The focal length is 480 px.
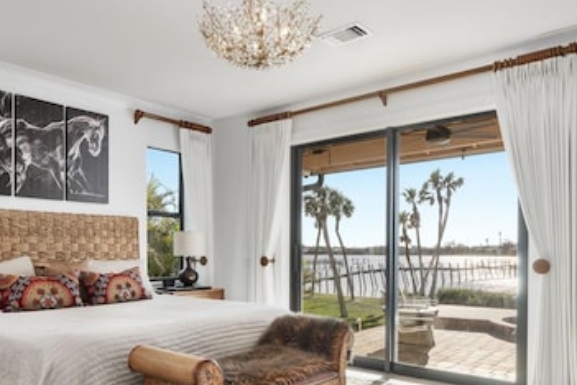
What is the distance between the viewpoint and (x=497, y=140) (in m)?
4.29

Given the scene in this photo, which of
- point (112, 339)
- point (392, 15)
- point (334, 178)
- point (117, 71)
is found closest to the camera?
point (112, 339)

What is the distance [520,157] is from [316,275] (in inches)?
87.8

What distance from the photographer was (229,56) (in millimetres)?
2774

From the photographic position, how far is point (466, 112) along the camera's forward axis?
432 centimetres

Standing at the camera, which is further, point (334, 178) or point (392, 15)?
point (334, 178)

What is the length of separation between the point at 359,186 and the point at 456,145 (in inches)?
37.4

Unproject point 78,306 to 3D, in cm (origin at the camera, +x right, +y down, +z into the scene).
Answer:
(-159, 86, 341)

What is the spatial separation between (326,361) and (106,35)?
273cm

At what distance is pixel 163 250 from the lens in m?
5.28

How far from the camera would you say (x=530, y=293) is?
150 inches

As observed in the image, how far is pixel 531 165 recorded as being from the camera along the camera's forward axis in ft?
12.6

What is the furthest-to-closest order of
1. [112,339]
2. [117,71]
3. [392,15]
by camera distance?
[117,71], [392,15], [112,339]

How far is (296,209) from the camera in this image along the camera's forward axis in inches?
212

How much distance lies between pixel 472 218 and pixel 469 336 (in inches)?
40.1

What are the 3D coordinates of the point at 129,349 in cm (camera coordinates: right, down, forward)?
(-78, 77, 222)

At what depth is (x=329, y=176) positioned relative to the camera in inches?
204

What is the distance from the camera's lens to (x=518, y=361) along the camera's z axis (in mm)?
3873

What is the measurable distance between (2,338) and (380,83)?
3.77 m

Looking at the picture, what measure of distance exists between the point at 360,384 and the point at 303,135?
257 cm

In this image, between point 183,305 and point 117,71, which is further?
point 117,71

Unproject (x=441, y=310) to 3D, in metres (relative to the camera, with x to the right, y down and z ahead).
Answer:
(1.35, 1.07, 4.43)

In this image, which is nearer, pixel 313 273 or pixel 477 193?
pixel 477 193
